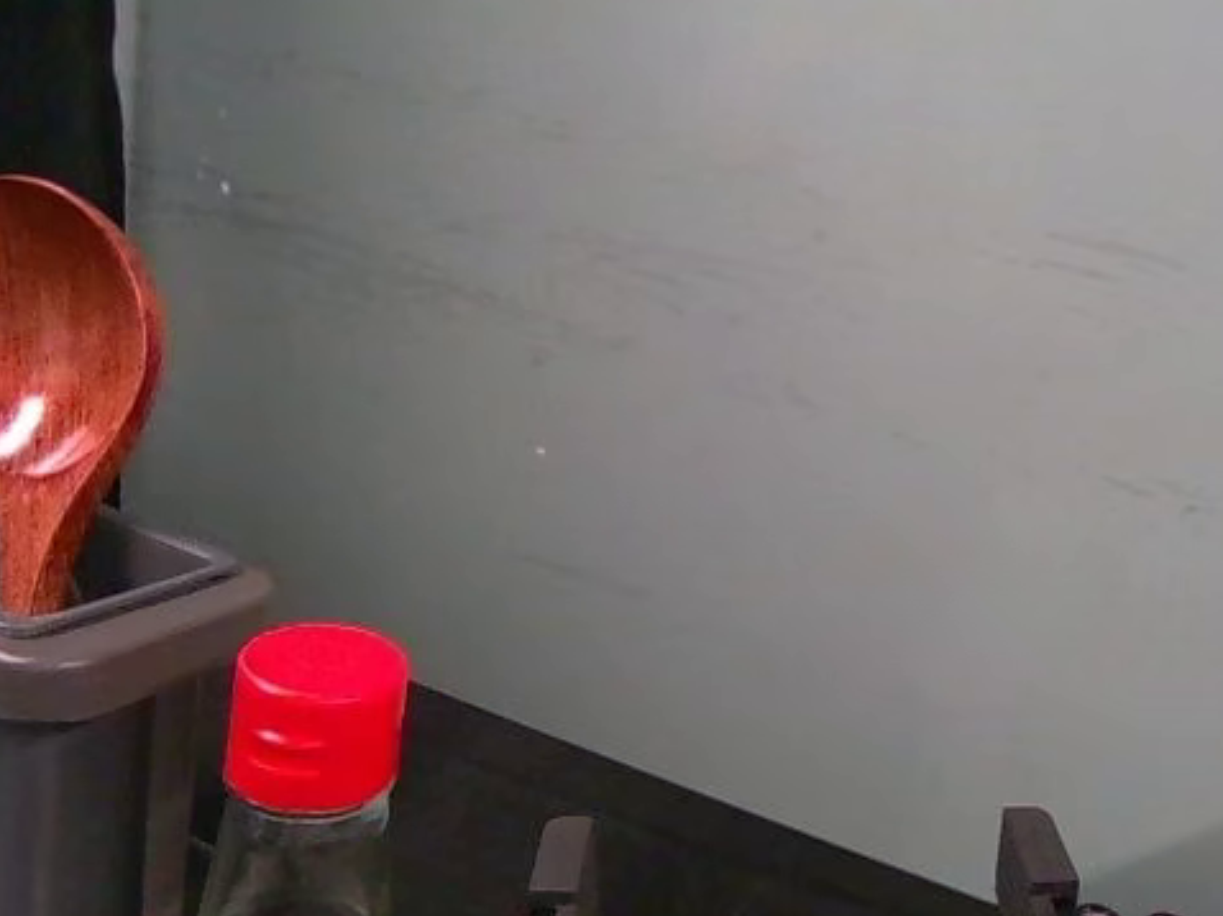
Question: Depth reading at the red cap?
A. 179 millimeters
B. 112 millimeters
Answer: A.

Question: Do you know how wide the red cap is?
A. 30 millimeters
B. 15 millimeters
C. 63 millimeters
Answer: A.

